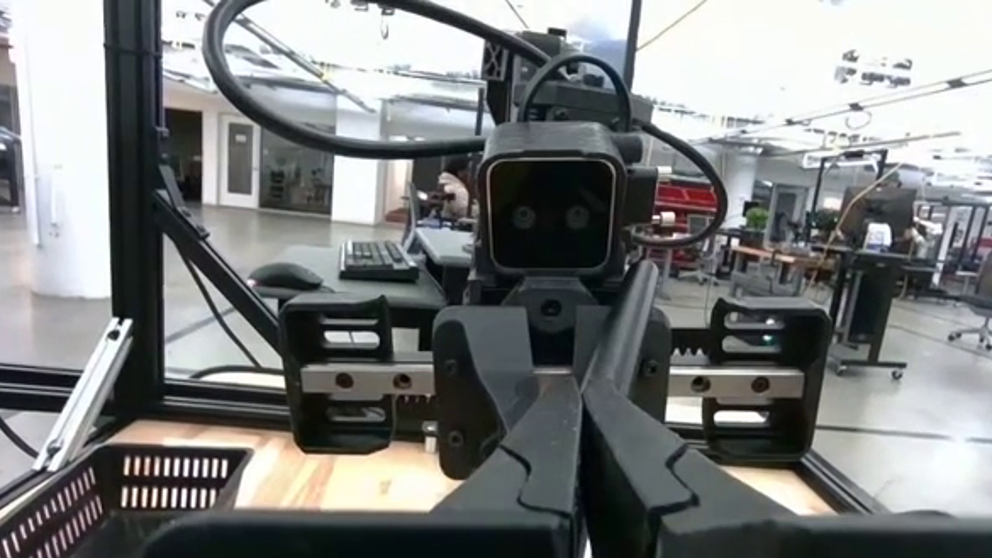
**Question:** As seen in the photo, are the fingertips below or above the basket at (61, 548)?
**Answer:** above

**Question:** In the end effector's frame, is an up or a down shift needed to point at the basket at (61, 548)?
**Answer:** down

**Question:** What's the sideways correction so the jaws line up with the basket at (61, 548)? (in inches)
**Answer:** 12.5 to the left

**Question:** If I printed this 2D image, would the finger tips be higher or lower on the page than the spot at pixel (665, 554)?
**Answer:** higher

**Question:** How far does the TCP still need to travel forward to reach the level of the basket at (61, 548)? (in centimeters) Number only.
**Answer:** 18.7

